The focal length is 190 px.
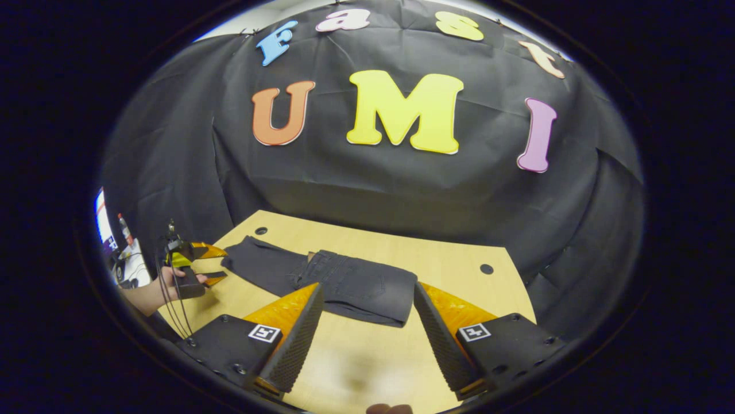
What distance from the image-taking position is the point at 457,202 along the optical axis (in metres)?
0.588

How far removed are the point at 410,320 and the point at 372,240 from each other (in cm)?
36.4

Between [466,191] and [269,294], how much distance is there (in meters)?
0.708

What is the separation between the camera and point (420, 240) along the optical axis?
0.675 m

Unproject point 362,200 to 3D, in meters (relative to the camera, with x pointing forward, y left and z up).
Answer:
(0.664, 0.023, 0.049)

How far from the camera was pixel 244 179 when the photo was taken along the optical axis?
0.717 metres

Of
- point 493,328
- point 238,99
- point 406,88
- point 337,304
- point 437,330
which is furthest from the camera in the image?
point 238,99

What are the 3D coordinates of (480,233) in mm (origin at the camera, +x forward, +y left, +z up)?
(636, -455, -96)

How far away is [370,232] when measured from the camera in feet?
2.350

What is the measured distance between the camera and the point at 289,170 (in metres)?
0.663

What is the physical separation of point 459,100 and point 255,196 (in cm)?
95.2

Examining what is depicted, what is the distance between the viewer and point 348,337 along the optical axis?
1.035 feet

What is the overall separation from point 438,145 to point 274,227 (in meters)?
0.716

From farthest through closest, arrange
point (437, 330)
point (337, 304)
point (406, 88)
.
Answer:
point (406, 88)
point (337, 304)
point (437, 330)

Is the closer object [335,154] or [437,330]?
[437,330]

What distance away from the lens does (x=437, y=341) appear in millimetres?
77

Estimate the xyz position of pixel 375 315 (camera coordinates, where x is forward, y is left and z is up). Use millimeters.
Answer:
(363, -16, -274)

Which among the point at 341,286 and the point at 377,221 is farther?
the point at 377,221

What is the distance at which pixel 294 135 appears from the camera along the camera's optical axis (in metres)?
0.594

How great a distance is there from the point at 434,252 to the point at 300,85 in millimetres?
859

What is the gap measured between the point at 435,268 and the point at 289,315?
534mm

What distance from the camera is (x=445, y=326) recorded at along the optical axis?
3.03 inches
